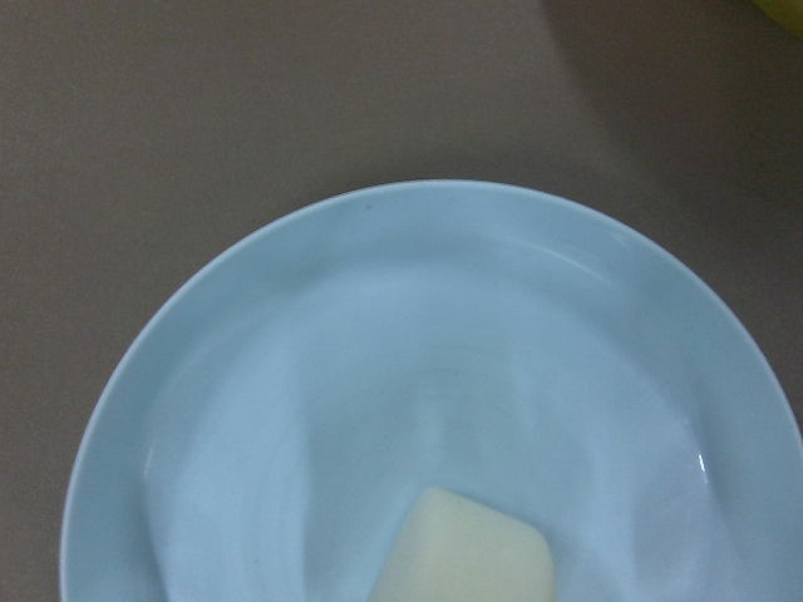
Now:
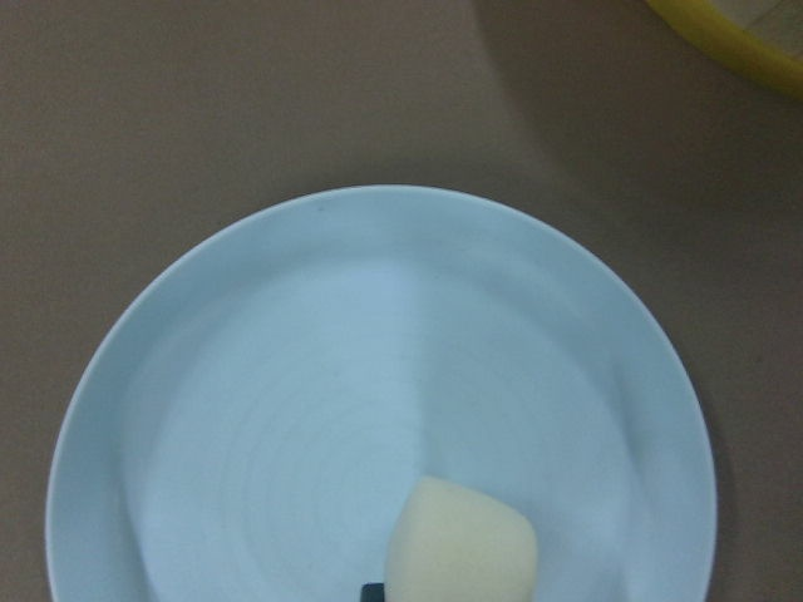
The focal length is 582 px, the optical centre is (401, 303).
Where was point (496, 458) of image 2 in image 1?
[558, 486]
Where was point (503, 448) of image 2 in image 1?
[567, 475]
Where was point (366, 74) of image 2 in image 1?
[417, 55]
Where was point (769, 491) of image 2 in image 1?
out of view
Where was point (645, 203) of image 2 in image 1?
[728, 202]
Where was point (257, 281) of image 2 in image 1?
[295, 287]
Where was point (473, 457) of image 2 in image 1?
[533, 485]
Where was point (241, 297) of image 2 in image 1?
[277, 305]
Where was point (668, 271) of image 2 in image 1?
[753, 278]
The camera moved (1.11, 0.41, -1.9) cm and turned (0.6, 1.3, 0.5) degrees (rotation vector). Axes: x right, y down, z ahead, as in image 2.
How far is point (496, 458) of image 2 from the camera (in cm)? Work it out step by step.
Same point in image 1: (558, 486)
Lens distortion: small
Without the rotation = (558, 486) rotated by (-0.6, -1.3, -0.5) degrees = (546, 490)
Disparity in x = 546 − 496 = 50 px
Pixels from centre = 546 − 401 = 145 px
Depth = (focal length × move right − pixels from centre × move ahead) ÷ disparity = (582 × 1.11 − 145 × (-1.9)) ÷ 50 = (646.02 − (-275.5)) ÷ 50 = 921.52 ÷ 50 = 18.4 cm
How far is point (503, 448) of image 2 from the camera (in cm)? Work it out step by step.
Same point in image 1: (567, 475)
Lens distortion: small
Without the rotation = (567, 475) rotated by (-0.6, -1.3, -0.5) degrees = (555, 479)
Disparity in x = 555 − 503 = 52 px
Pixels from centre = 555 − 401 = 154 px
Depth = (focal length × move right − pixels from centre × move ahead) ÷ disparity = (582 × 1.11 − 154 × (-1.9)) ÷ 52 = (646.02 − (-292.6)) ÷ 52 = 938.62 ÷ 52 = 18.1 cm
